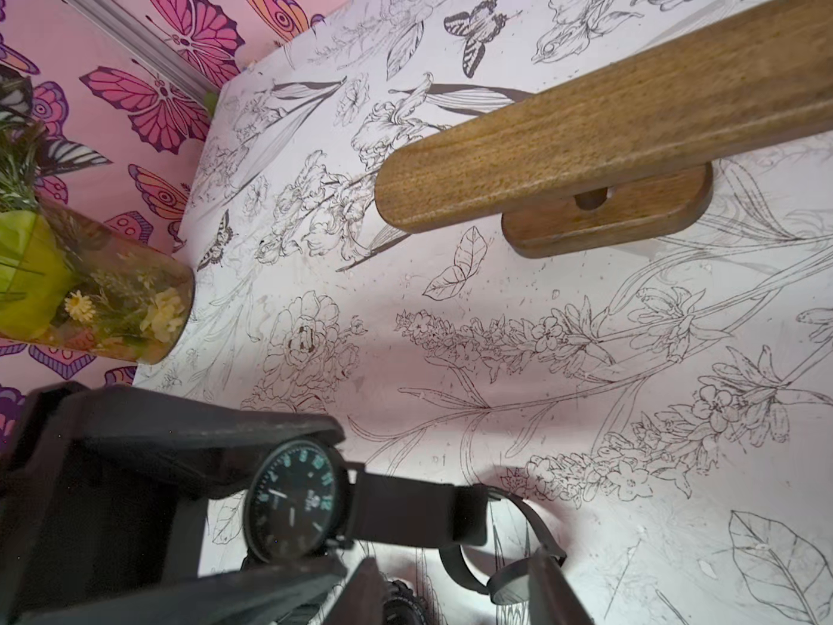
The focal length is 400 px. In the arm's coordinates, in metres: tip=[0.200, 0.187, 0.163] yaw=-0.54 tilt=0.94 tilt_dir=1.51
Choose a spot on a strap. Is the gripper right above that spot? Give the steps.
Strap: pixel (417, 514)
Where the gripper would land: (609, 538)
Error right in the picture ≈ -0.034 m
Error up in the picture ≈ 0.012 m
Picture right, in the arm's axes = (cos(yaw), sin(yaw)) = (cos(-0.54), sin(-0.54)) = (0.858, -0.514)
Picture up, in the arm's axes = (-sin(yaw), cos(yaw)) = (0.514, 0.858)
Move = error right × picture right + error up × picture up = -0.034 × (0.858, -0.514) + 0.012 × (0.514, 0.858) = (-0.023, 0.028) m
Target = tip + move = (0.200, 0.187) + (-0.023, 0.028) = (0.177, 0.215) m
Distance to move = √((-0.023)² + 0.028²) = 0.036 m
Lined up (within 0.02 m)? 0.036 ≥ 0.02, so no
